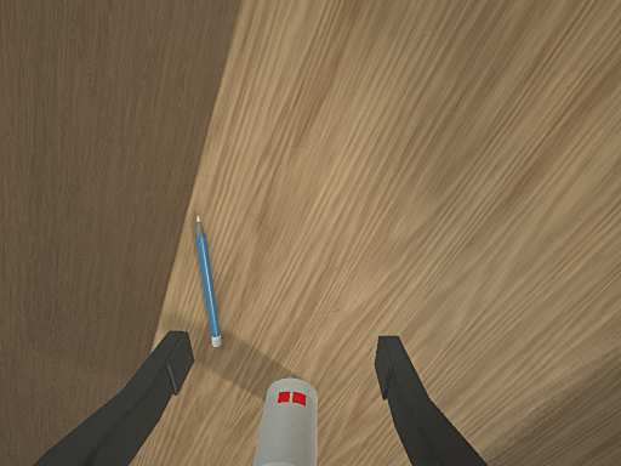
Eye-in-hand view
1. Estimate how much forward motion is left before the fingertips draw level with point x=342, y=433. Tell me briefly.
Point x=342, y=433 is 11.9 cm ahead.
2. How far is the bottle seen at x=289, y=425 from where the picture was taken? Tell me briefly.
It's about 23.9 cm away.
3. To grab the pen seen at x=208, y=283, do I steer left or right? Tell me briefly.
Going by the photo, left.
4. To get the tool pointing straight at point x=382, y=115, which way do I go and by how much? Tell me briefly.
That's 5.8 cm to the right and 8.4 cm up.
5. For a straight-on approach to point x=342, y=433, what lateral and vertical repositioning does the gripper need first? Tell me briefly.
Adjust 4.8 cm to the right and 26.9 cm down.
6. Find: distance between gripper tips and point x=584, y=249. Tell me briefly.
25.8 cm from the fingertips.
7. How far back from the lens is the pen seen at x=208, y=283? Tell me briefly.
Around 22.8 cm.
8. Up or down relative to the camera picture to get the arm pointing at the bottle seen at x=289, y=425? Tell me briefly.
Nudge it down.
